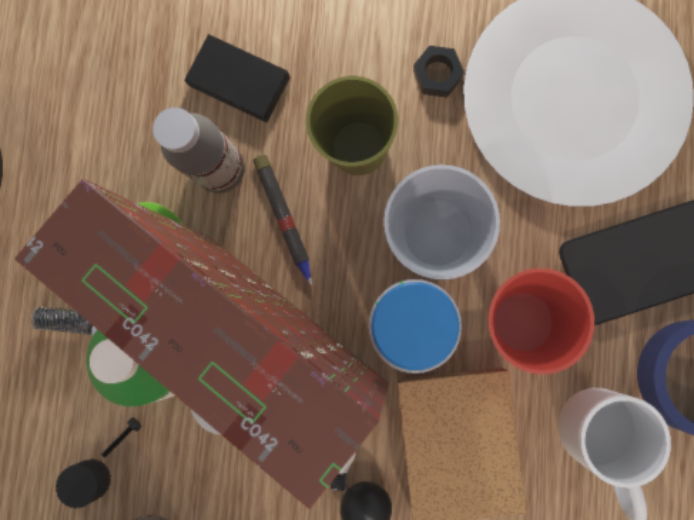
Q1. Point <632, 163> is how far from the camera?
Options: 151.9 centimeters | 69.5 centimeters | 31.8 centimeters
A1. 69.5 centimeters

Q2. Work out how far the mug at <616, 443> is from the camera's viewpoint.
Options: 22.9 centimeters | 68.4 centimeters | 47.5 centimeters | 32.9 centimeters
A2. 68.4 centimeters

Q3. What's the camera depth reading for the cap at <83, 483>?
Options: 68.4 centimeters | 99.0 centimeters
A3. 68.4 centimeters

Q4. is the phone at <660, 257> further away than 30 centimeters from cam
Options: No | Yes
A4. Yes

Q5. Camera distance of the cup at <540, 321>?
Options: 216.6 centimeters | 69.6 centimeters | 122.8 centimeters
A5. 69.6 centimeters

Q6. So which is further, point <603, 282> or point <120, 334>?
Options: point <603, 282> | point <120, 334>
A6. point <603, 282>

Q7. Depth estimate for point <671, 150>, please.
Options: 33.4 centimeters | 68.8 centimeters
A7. 68.8 centimeters

